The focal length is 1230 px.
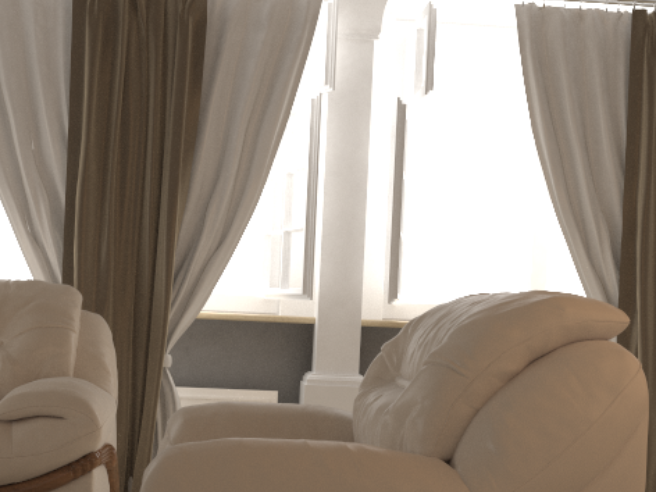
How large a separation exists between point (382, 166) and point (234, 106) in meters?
1.03

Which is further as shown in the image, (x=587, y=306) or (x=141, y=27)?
(x=141, y=27)

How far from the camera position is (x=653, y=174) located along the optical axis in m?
5.34

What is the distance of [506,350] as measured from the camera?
253cm

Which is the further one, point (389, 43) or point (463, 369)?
point (389, 43)

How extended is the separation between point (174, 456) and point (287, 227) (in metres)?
3.43

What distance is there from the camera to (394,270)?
548cm

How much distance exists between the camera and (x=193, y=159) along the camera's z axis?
5.25 metres

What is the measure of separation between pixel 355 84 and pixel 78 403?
241 cm

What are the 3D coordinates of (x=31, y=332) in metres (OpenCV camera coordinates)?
(-1.05, 0.31, 4.37)

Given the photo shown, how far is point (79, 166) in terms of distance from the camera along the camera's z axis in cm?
509

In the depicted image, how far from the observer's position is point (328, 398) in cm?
557

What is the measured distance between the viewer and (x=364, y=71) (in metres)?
5.70

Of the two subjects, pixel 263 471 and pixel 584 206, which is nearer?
pixel 263 471

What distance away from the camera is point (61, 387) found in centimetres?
390

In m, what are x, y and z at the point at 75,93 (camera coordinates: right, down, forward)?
(-1.04, -0.63, 5.17)

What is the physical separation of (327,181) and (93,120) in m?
1.12

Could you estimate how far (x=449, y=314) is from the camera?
2985mm

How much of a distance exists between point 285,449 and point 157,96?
3.02 metres

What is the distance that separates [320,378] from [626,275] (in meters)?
1.43

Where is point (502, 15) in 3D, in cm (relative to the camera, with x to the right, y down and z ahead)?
(85, -111, 606)

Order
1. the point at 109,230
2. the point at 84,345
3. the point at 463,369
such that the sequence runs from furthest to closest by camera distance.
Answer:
the point at 109,230
the point at 84,345
the point at 463,369

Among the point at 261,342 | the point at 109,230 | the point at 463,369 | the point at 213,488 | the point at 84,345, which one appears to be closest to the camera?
the point at 213,488
